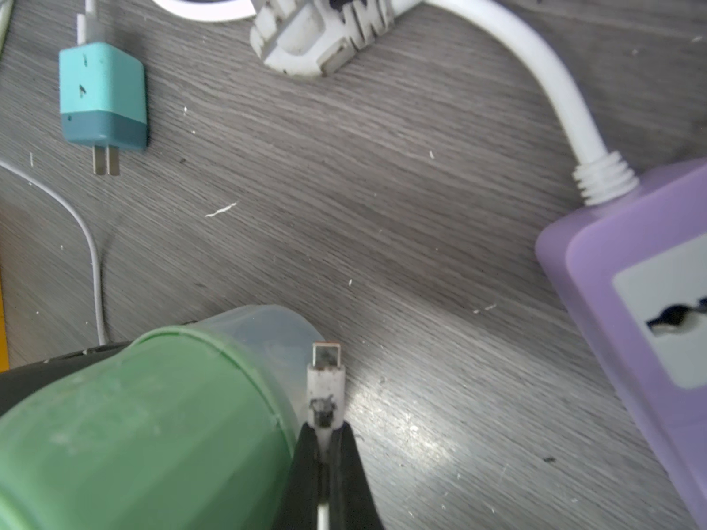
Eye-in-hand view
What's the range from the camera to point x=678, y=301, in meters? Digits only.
0.084
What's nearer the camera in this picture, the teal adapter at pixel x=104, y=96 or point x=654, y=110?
point x=654, y=110
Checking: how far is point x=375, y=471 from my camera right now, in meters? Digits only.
0.151
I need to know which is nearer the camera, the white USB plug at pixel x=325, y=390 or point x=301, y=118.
white USB plug at pixel x=325, y=390
